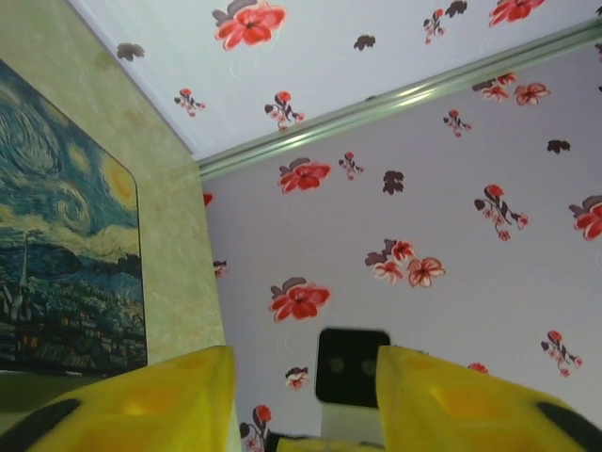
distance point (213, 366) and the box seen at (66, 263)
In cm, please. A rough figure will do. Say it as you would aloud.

Eighteen centimetres

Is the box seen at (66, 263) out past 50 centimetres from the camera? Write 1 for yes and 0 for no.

0

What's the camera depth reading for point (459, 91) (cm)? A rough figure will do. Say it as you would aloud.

Eighty-two centimetres

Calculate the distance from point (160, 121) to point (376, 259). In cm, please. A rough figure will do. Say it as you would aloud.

Forty-eight centimetres

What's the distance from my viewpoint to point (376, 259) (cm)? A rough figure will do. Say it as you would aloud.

Seventy-two centimetres

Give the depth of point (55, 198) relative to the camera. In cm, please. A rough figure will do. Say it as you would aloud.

Twenty-two centimetres

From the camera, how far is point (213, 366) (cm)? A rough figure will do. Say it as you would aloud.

Eight centimetres

